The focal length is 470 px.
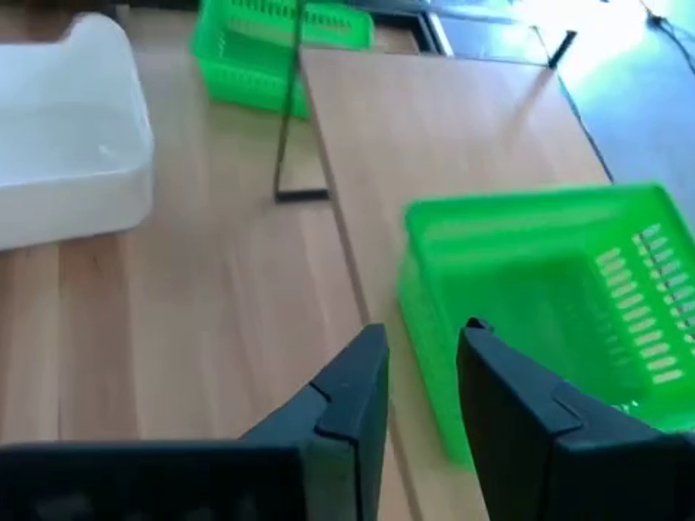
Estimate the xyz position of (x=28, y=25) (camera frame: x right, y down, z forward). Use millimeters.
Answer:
(-282, -209, 434)

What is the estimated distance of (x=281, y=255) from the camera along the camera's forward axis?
39.5cm

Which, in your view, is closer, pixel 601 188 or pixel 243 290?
pixel 601 188

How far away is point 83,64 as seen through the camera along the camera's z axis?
378mm

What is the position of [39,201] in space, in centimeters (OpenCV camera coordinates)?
(-19.0, -3.6, 30.3)

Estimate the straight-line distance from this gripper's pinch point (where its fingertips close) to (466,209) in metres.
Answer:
0.11

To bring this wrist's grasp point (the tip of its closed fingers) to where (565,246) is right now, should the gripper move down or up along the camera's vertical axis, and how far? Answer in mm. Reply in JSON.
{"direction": "up", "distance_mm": 27}

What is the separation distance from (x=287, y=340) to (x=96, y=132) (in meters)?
0.23

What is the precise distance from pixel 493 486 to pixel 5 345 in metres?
0.34

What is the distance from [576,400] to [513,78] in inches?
13.05

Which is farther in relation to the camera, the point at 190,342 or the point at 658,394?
the point at 190,342

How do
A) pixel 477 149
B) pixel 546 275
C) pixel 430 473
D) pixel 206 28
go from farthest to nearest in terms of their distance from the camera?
1. pixel 206 28
2. pixel 477 149
3. pixel 546 275
4. pixel 430 473

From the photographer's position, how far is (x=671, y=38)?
8.463 ft

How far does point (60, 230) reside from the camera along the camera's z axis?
342mm

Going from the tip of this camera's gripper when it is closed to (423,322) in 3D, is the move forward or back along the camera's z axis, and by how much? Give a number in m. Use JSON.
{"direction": "forward", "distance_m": 0.093}

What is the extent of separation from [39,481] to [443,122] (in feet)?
0.98

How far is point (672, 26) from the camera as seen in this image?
2.62 metres

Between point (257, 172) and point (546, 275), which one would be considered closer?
point (546, 275)

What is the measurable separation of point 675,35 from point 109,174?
10.902 ft

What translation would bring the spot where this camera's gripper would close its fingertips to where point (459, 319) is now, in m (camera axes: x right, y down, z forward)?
(0.040, 0.011, 0.131)

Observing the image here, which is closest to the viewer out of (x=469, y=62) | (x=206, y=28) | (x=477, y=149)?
(x=477, y=149)

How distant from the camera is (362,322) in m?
0.23

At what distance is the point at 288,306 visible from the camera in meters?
0.38

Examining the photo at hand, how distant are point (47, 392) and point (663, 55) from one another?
10.319 ft

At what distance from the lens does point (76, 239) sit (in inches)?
14.10

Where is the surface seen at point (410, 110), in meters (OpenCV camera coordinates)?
(0.041, -0.096, 0.298)

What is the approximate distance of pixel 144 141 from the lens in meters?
0.32
